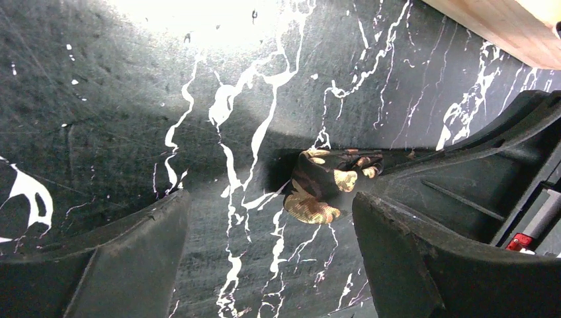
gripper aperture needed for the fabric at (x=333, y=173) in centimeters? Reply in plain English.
Close to 4.9 centimetres.
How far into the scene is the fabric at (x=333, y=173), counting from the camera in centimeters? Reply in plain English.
Its depth is about 15.3 centimetres.
